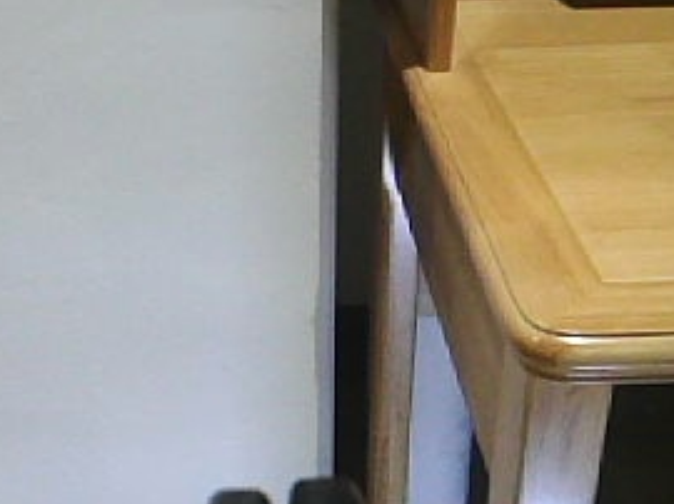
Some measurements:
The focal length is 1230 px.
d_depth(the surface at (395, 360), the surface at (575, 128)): 13 inches
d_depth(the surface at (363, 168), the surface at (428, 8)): 11 inches
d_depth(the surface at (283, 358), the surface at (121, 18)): 5 inches
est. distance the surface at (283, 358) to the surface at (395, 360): 8 inches
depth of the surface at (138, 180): 30 inches
